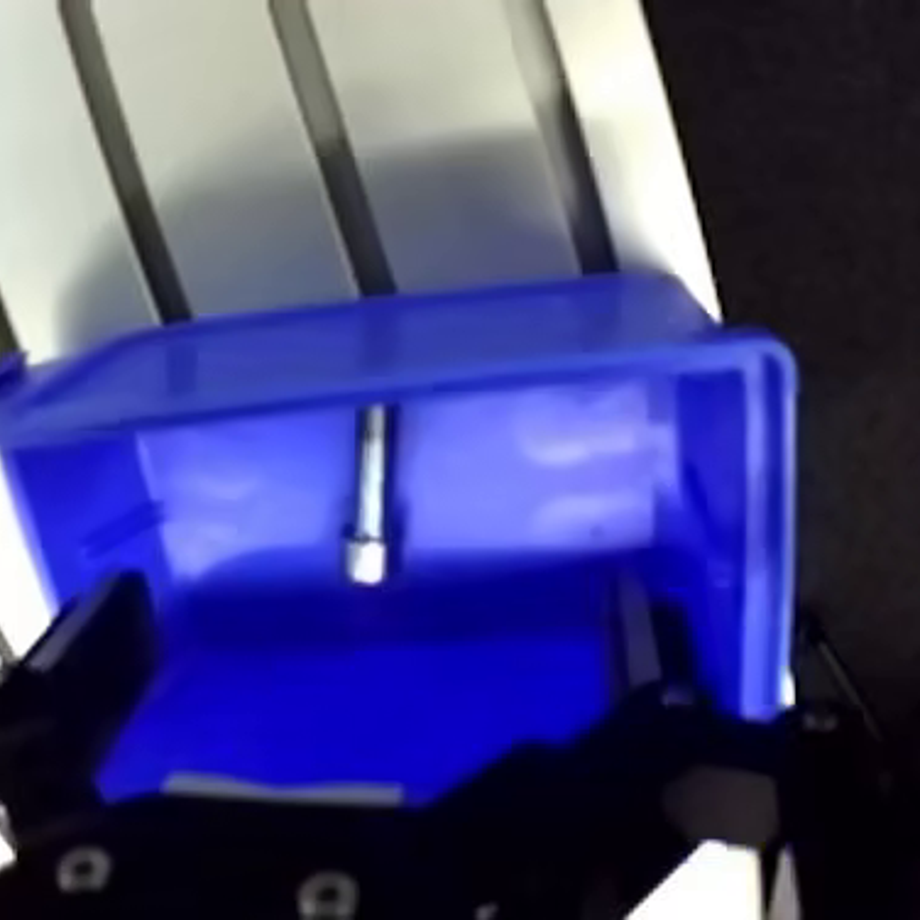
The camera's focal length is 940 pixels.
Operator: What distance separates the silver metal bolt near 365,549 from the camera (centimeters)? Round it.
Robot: 22
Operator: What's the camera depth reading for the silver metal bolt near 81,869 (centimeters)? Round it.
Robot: 8
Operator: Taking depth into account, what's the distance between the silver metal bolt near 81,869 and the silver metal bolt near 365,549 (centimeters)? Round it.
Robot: 14
